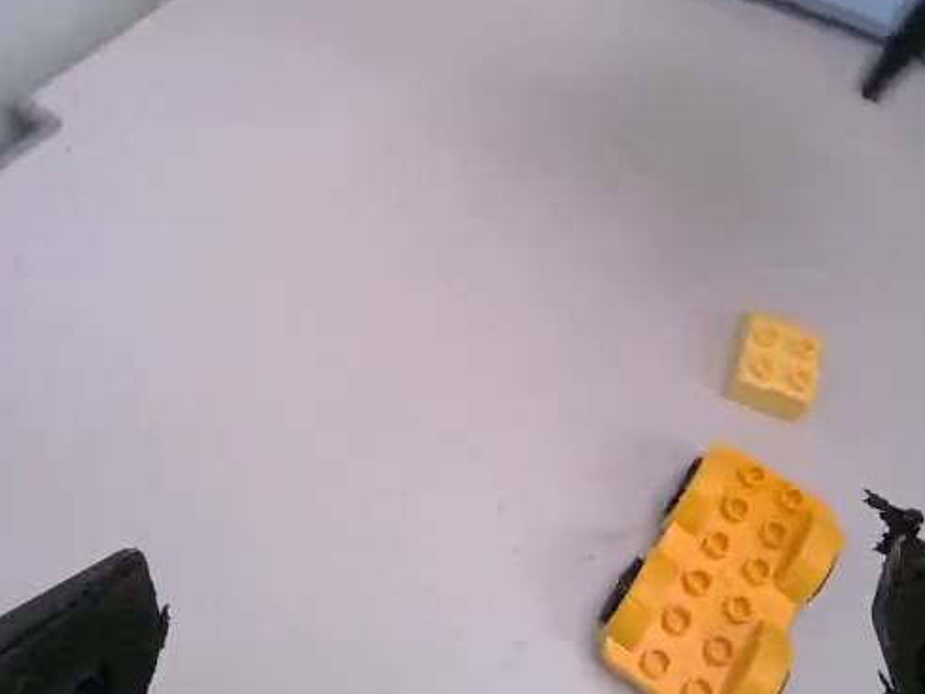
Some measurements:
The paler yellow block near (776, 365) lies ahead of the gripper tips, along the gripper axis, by 202 mm.
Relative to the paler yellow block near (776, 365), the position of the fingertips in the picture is lower.
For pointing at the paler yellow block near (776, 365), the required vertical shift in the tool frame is down.
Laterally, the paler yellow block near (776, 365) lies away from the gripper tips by 111 mm right.
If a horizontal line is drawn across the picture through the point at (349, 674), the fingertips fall above it.
